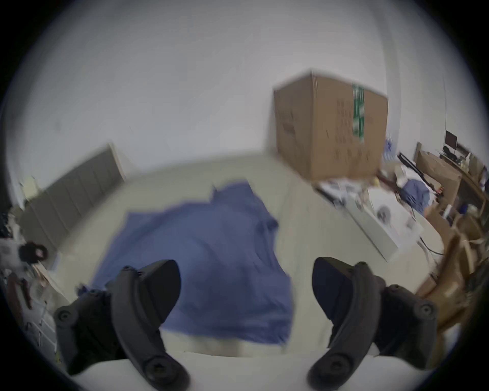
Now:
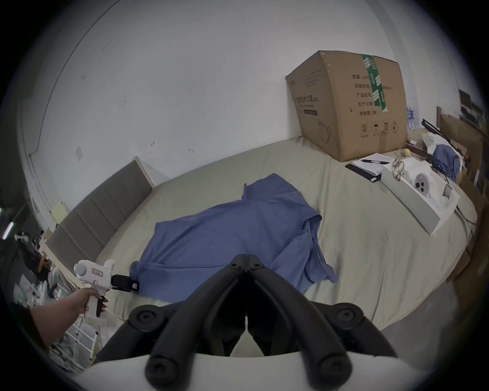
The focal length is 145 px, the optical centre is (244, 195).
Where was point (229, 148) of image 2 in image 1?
[203, 150]
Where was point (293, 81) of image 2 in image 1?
[279, 95]
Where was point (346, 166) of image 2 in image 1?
[313, 187]
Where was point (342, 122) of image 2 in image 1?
[317, 145]
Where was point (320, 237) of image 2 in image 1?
[276, 251]
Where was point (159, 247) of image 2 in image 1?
[122, 242]
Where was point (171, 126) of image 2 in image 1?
[151, 117]
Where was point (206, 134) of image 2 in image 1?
[184, 132]
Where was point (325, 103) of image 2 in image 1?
[304, 124]
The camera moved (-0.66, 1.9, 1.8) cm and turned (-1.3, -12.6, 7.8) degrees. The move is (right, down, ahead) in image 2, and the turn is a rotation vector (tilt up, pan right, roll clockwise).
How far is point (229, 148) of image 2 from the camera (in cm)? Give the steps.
In image 1: (203, 150)
Lens distortion: small
With the camera's turn undone = (203, 150) rotated by (1.3, 12.6, -7.8) degrees = (230, 152)
Shift in y = 152 - 148 = 4 px, too small to triangulate
Depth ≈ 115.9 cm
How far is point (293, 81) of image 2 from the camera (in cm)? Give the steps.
In image 1: (279, 95)
Lens distortion: too large to triangulate
Depth ≈ 73.8 cm
